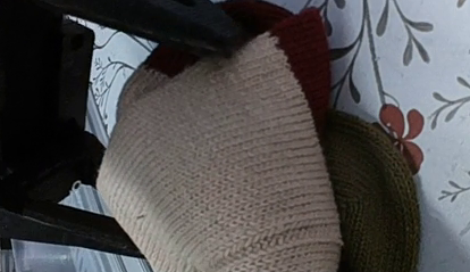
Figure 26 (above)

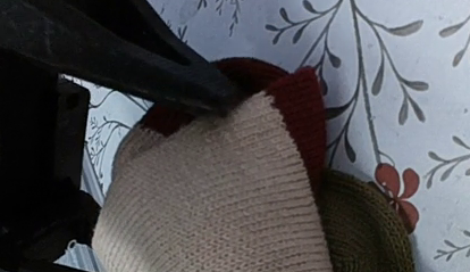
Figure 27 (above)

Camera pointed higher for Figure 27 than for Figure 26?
yes
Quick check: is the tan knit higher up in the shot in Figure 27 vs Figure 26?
no
